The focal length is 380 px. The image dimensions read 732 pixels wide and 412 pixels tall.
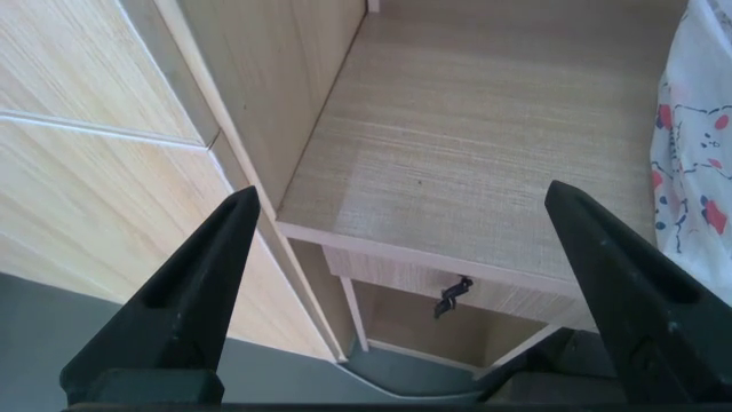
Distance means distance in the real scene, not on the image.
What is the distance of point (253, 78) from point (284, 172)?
97 mm

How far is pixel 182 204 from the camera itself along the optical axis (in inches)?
12.46

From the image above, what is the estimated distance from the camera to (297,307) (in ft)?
1.721

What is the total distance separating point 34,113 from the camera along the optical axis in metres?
0.249

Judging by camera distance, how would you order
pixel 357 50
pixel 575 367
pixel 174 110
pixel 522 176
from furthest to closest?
pixel 575 367
pixel 357 50
pixel 522 176
pixel 174 110

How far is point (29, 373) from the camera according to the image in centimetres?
101.8

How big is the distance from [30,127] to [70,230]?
0.792ft

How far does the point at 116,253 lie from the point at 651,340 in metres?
0.576

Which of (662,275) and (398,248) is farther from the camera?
(398,248)

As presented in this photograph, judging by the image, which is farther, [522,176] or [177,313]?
[522,176]

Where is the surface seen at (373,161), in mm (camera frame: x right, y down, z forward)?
(9, -49, 363)

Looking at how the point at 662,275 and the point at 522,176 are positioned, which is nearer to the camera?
the point at 662,275

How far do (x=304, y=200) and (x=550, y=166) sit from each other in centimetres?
23.4

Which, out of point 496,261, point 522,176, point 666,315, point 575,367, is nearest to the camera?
point 666,315

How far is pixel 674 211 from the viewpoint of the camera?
0.990 feet

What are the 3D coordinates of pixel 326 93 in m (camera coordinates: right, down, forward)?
(-0.041, -0.129, 0.404)

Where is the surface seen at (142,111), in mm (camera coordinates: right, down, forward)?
(-130, -59, 218)

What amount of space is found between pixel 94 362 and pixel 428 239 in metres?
0.270

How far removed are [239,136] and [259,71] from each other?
5.0 cm

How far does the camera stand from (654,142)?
346mm

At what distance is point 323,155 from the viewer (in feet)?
1.211

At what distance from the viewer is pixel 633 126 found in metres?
0.376

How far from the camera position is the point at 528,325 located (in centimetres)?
56.4
